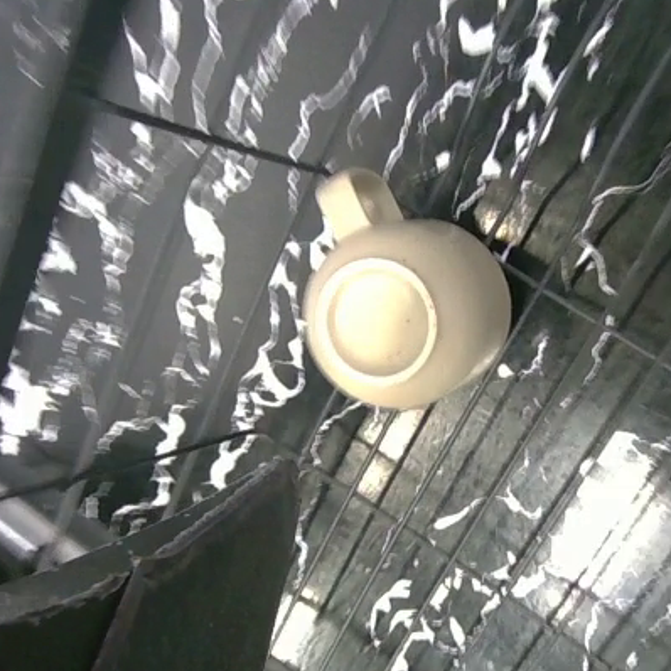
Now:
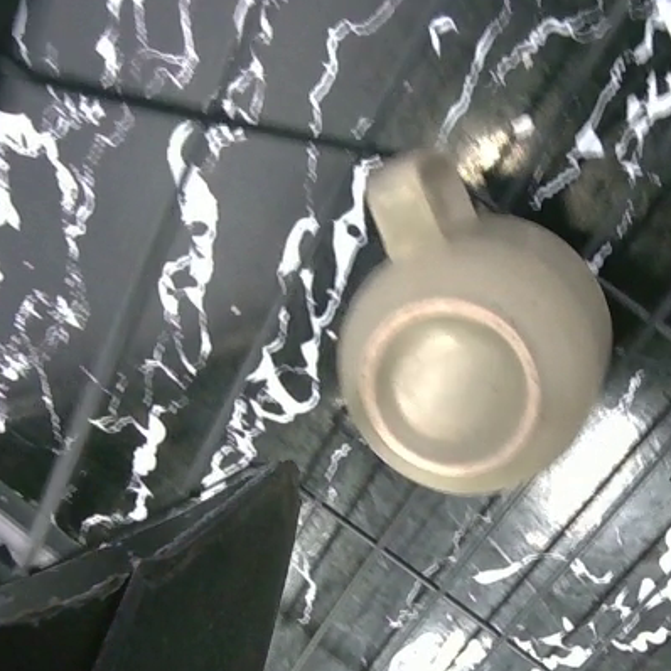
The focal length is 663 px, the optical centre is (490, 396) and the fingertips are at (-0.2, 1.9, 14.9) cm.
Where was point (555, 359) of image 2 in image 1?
[449, 297]
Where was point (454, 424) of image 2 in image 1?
[382, 348]
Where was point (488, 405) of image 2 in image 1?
[403, 333]
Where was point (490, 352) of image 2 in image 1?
[402, 294]
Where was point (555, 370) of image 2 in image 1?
[449, 304]
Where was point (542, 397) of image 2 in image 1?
[438, 320]
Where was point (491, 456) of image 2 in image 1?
[408, 367]
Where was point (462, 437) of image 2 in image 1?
[388, 357]
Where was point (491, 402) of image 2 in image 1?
[405, 330]
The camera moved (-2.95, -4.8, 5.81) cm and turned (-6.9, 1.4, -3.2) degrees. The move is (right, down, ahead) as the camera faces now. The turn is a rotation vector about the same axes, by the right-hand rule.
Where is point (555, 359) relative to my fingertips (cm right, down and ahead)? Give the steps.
In image 1: (449, 297)
Lens distortion: small
With the camera's turn undone = (449, 297) rotated by (6.9, -1.4, 3.2) degrees = (439, 211)
Parallax in y = 211 - 359 = -148 px
Pixels from centre = 211 - 396 = -185 px
Depth = (focal length * move down - pixels from centre * move ahead) / parallax = (663 * (-4.8) - (-185) * 5.81) / (-148) = (-3182.4 - (-1074.85)) / (-148) = -2107.55 / (-148) = 14.2 cm
Right of the camera = (x - centre x) * depth / focal length = (555 - 490) * 14.2 / 663 = 1.4 cm
Down from the camera = (y - centre y) * depth / focal length = (359 - 396) * 14.2 / 663 = -0.8 cm
From the fingertips = (right, down, depth) - fingertips = (1.4, -0.8, 14.2) - (-0.2, 1.9, 14.9) = (1.6, -2.7, -0.7) cm
Between the fingers? no
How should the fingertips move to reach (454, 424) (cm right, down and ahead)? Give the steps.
In image 1: (382, 348)
Lens distortion: small
With the camera's turn undone = (382, 348) rotated by (6.9, -1.4, 3.2) degrees = (369, 260)
Parallax in y = 260 - 424 = -164 px
Pixels from centre = 260 - 396 = -136 px
Depth = (focal length * move down - pixels from centre * move ahead) / parallax = (663 * (-4.8) - (-136) * 5.81) / (-164) = (-3182.4 - (-790.16)) / (-164) = -2392.24 / (-164) = 14.6 cm
Right of the camera = (x - centre x) * depth / focal length = (454 - 490) * 14.6 / 663 = -0.8 cm
Down from the camera = (y - centre y) * depth / focal length = (424 - 396) * 14.6 / 663 = 0.6 cm
From the fingertips = (right, down, depth) - fingertips = (-0.8, 0.6, 14.6) - (-0.2, 1.9, 14.9) = (-0.6, -1.3, -0.3) cm
Between the fingers? maybe
